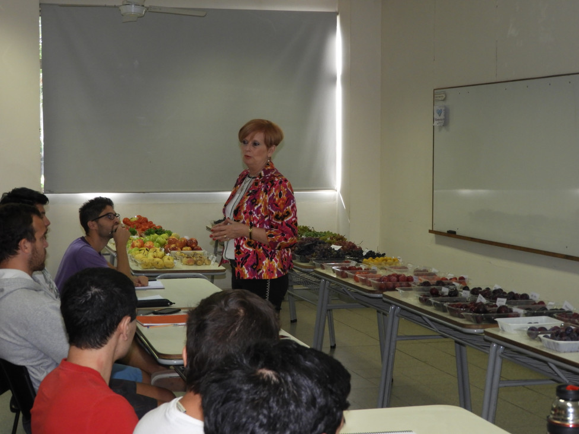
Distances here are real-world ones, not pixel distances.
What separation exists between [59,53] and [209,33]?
175 centimetres

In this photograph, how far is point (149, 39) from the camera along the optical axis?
750cm

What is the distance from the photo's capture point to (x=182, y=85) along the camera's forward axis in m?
7.61

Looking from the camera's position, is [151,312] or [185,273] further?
[185,273]

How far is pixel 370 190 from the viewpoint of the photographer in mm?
7770

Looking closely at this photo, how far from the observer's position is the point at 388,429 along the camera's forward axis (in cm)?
179

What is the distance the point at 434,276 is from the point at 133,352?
1886 mm

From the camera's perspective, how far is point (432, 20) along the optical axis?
646 cm

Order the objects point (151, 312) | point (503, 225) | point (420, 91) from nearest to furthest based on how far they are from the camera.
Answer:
point (151, 312)
point (503, 225)
point (420, 91)

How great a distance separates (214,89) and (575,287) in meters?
4.77

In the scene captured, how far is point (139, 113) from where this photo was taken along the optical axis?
7.52 metres

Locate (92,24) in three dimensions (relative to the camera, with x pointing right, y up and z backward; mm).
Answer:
(-2281, 2233, -7328)

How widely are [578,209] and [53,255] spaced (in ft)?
18.5

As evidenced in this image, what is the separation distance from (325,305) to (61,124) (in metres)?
4.21

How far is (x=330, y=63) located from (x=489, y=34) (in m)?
2.75

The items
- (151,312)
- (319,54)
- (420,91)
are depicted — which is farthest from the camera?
(319,54)

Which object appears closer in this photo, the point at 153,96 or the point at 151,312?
the point at 151,312

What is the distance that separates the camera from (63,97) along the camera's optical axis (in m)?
7.29

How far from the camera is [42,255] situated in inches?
105

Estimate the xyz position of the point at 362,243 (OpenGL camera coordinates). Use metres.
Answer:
(0.89, -0.33, -7.74)

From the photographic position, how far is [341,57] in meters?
7.93

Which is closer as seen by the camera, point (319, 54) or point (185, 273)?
point (185, 273)

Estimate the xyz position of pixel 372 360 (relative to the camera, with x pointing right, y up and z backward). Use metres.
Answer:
(0.69, -1.19, -5.24)
